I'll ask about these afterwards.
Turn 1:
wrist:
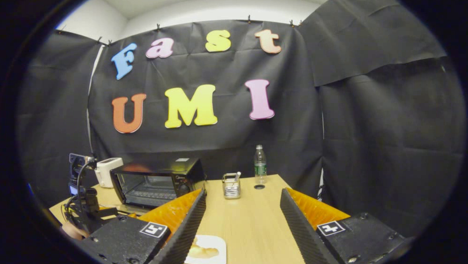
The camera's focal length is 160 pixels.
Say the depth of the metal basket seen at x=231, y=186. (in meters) Approximately 0.613 metres.
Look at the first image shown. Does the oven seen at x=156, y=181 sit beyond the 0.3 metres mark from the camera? Yes
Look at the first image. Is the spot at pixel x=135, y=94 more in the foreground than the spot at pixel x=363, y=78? No
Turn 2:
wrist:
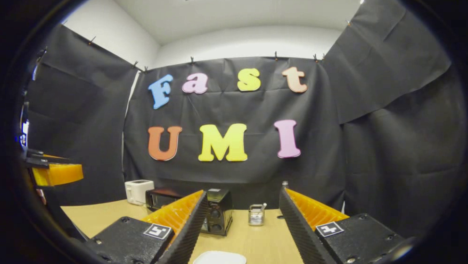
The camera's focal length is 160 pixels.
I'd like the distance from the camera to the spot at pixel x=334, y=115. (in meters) Its depth is about 1.002 metres.
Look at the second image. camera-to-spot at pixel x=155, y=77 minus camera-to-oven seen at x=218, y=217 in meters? The spot at pixel x=155, y=77 is farther by 0.888 metres.
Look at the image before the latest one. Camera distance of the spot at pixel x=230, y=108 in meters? About 0.987 metres from the camera.
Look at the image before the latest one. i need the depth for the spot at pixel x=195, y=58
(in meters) Depth: 0.993 metres.
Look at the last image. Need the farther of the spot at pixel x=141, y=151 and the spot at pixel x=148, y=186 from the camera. I think the spot at pixel x=141, y=151.
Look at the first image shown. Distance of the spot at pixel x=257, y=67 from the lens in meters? The depth is 1.016 metres.
